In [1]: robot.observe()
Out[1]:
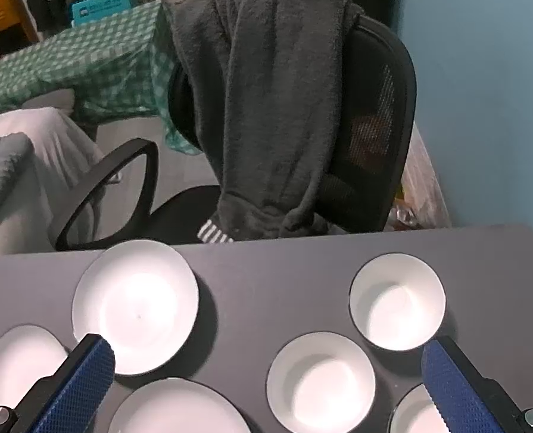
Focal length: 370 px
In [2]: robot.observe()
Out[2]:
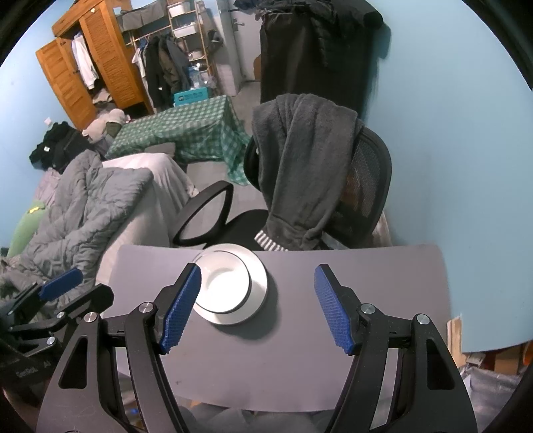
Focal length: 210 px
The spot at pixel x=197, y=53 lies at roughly 141.8 centimetres from the camera.
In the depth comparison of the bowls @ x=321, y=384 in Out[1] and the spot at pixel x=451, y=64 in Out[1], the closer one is the bowls @ x=321, y=384 in Out[1].
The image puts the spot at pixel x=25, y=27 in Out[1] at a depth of 155.8 centimetres.
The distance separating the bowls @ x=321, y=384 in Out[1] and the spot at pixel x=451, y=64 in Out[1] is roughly 79.0 centimetres.
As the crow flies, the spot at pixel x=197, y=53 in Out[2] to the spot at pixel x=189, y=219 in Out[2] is 179.0 centimetres.
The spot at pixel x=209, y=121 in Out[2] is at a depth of 128.6 centimetres.
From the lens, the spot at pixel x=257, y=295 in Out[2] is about 37.0 centimetres away.
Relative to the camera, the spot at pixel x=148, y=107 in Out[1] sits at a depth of 140.1 centimetres.
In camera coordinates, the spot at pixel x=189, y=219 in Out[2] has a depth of 60.4 centimetres.
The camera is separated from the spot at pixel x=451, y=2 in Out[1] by 66.9 centimetres.
